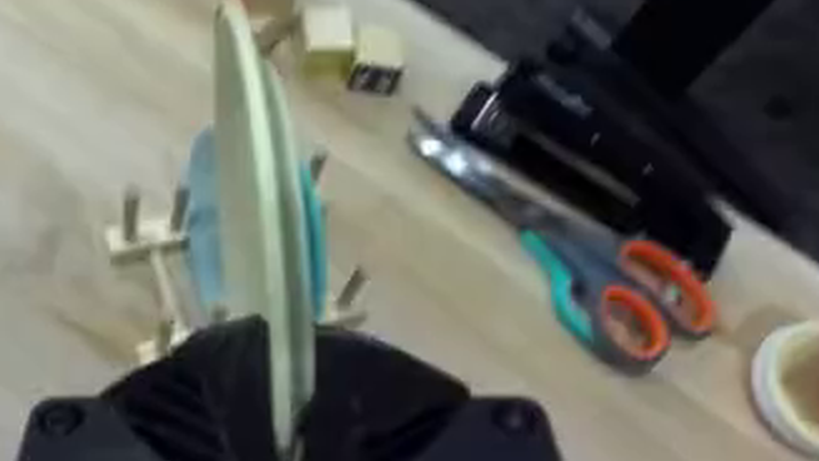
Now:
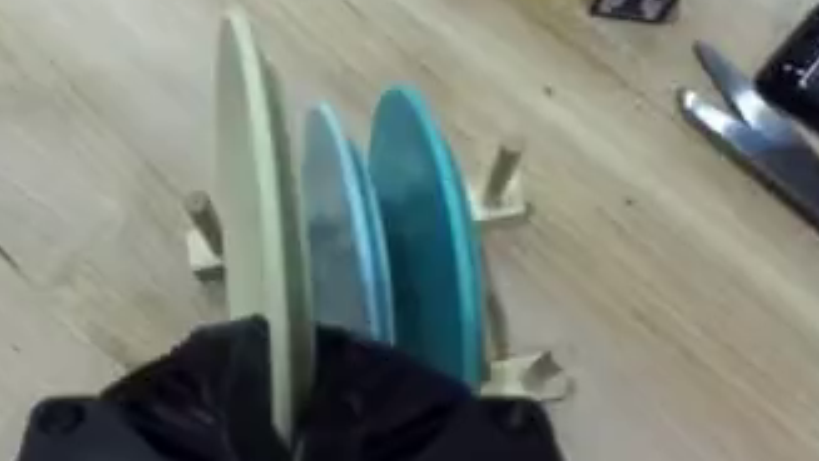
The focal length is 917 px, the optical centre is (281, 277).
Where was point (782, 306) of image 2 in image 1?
[480, 257]
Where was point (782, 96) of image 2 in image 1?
[464, 133]
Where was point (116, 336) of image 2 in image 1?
[57, 308]
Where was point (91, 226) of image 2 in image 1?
[26, 234]
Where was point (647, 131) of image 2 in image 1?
[388, 158]
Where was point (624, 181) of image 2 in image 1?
[380, 188]
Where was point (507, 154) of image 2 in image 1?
[314, 163]
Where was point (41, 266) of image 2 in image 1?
out of view
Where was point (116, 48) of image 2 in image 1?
[30, 113]
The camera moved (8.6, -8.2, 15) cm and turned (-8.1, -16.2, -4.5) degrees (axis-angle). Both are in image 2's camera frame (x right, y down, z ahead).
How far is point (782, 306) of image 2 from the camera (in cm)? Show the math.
Same point in image 1: (480, 257)
Lens distortion: small
Corrected for the turn = (480, 257) rotated by (8.1, 16.2, 4.5) degrees = (789, 144)
Shift in y = 144 − 306 = -162 px
Pixels from centre = 144 − 277 = -133 px
Depth = (focal length × move down − pixels from centre × move ahead) ÷ shift = (917 × (-8.2) − (-133) × 15) ÷ (-162) = (-7519.4 − (-1995)) ÷ (-162) = -5524.4 ÷ (-162) = 34.1 cm
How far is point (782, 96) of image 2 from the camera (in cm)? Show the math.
Same point in image 1: (464, 133)
Lens distortion: small
Corrected for the turn = (464, 133) rotated by (8.1, 16.2, 4.5) degrees = (789, 0)
Shift in y = 0 − 96 = -96 px
Pixels from centre = 0 − 277 = -277 px
Depth = (focal length × move down − pixels from centre × move ahead) ÷ shift = (917 × (-8.2) − (-277) × 15) ÷ (-96) = (-7519.4 − (-4155)) ÷ (-96) = -3364.4 ÷ (-96) = 35.0 cm
